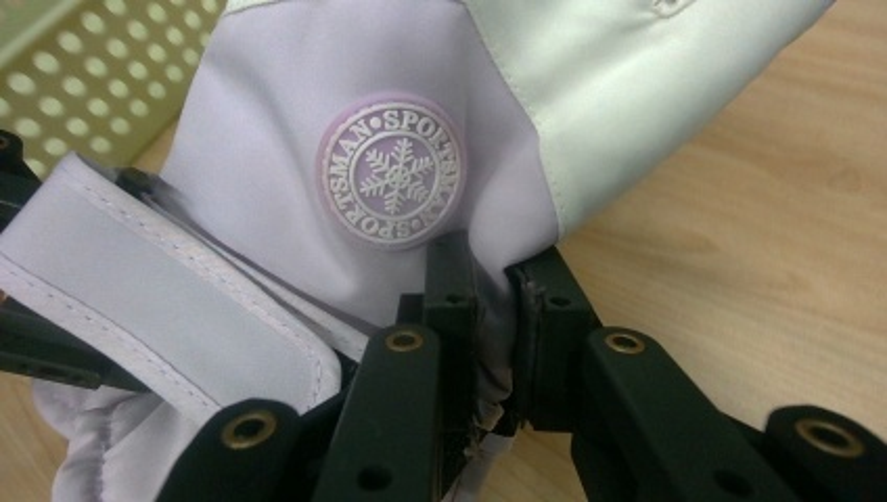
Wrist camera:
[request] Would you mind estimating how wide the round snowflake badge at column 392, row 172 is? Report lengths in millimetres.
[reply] 29 mm
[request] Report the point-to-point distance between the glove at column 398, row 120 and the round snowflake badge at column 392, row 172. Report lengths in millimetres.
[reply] 10 mm
